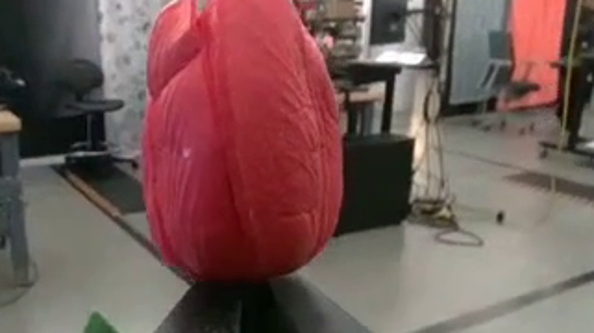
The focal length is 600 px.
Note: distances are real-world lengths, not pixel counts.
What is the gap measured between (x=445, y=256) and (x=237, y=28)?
3704 mm

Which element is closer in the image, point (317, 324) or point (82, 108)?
point (317, 324)

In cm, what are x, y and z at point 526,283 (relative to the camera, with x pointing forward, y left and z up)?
(332.1, -116.8, -61.5)

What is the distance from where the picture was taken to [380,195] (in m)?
3.98

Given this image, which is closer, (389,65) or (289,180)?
(289,180)

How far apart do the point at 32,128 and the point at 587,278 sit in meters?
4.30

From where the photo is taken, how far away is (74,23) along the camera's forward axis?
5180 mm

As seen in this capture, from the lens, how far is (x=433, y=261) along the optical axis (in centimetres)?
355.1

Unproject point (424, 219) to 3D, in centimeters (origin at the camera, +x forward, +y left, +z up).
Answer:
(425.9, -84.2, -36.2)

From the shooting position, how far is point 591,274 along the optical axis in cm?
350.6

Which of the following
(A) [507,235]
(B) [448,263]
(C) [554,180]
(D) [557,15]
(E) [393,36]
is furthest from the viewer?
(D) [557,15]

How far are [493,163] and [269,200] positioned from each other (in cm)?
591.2

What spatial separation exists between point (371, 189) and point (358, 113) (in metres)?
0.70

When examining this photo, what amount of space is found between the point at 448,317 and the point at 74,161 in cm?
364.6

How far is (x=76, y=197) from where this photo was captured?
14.190 ft

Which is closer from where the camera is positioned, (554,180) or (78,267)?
(78,267)

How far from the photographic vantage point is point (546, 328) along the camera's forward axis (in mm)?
2892

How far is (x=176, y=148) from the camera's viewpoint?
0.300 feet

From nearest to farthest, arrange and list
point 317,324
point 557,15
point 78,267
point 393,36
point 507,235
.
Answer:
1. point 317,324
2. point 78,267
3. point 507,235
4. point 393,36
5. point 557,15

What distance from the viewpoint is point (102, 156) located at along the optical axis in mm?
5311

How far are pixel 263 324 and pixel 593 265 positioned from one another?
3.93 m

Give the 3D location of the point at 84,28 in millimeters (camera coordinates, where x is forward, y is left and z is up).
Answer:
(5240, 1928, 1256)

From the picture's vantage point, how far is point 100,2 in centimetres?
532.9
